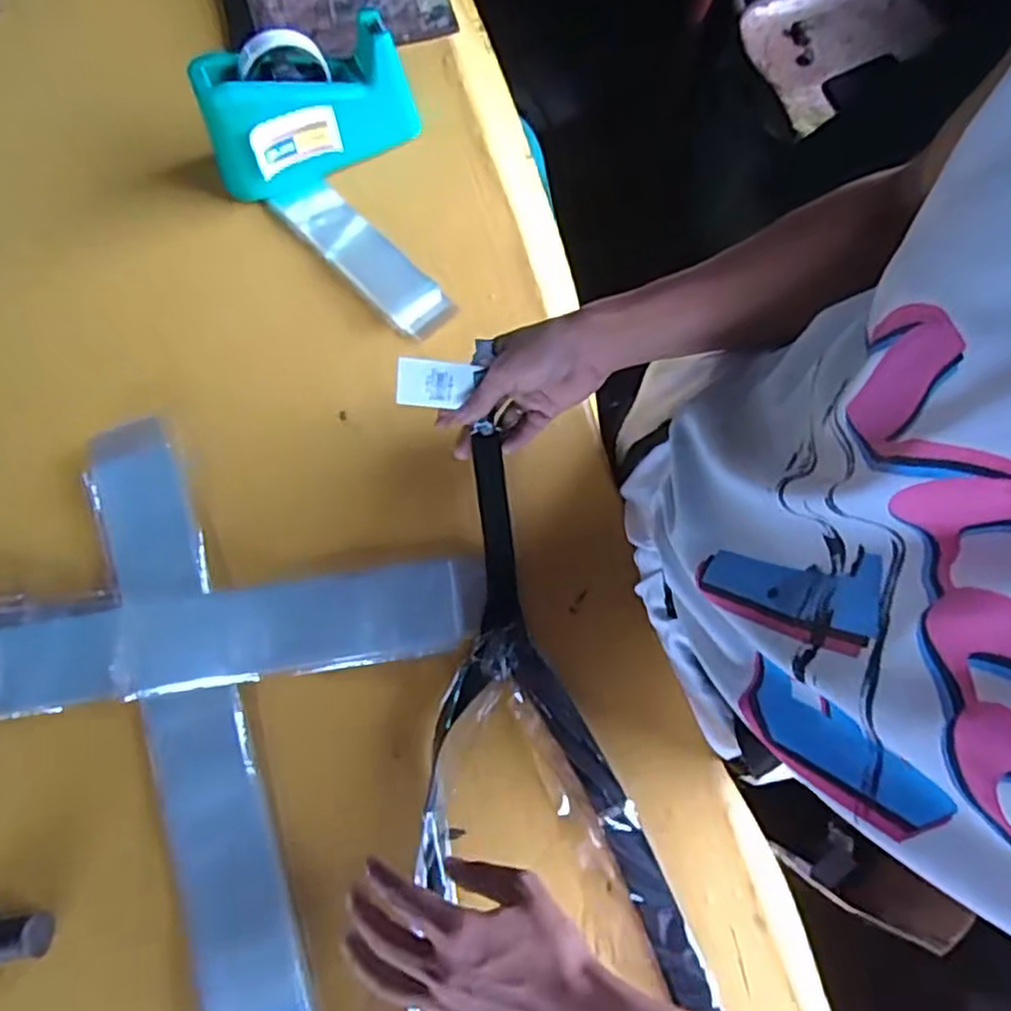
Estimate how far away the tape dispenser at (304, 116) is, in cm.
70.0
